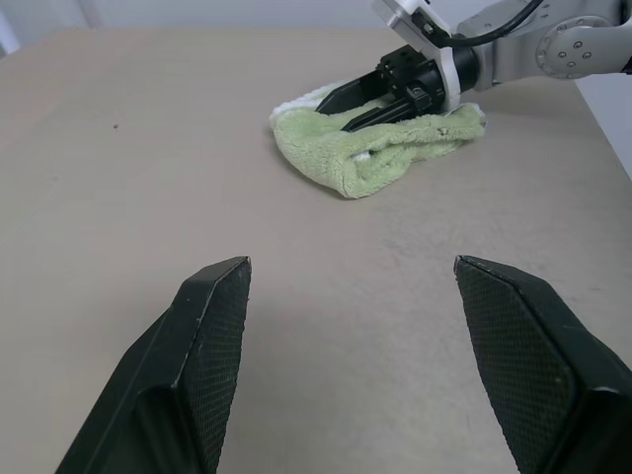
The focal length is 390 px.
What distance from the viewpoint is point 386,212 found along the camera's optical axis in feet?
0.873

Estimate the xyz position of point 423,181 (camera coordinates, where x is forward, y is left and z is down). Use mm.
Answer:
(292, -80, -43)

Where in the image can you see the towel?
(366, 157)

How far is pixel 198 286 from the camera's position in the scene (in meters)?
0.076

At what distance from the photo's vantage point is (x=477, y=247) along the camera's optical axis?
0.241 m

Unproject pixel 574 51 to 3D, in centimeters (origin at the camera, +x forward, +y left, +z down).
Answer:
(26.8, -18.0, -13.1)

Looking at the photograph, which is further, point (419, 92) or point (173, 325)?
point (419, 92)

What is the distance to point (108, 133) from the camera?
371 millimetres

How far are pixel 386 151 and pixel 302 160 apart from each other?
5.9 cm

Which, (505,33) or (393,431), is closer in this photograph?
(393,431)

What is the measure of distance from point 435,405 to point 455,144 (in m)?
0.210

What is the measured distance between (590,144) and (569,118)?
4.5cm

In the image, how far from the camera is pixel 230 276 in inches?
3.42

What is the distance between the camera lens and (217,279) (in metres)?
0.079

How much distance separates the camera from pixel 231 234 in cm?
26.0

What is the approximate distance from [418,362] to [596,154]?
241mm

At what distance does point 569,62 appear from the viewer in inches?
10.85

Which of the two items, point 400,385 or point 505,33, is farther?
point 505,33
